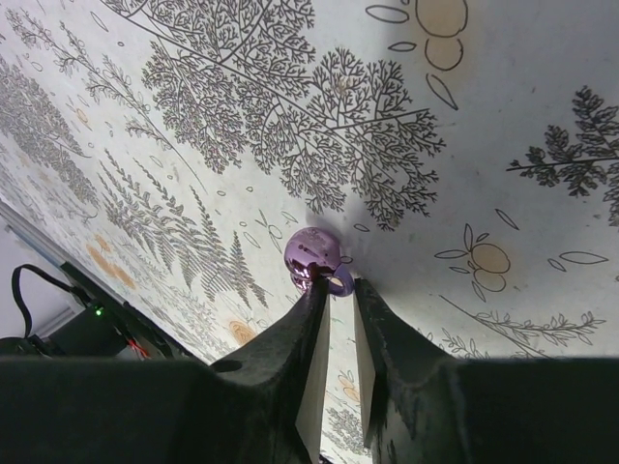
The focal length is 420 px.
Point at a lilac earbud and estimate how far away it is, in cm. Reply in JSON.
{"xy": [313, 246], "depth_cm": 14.0}
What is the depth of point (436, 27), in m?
0.081
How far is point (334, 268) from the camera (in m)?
0.142
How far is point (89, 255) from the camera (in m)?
0.404
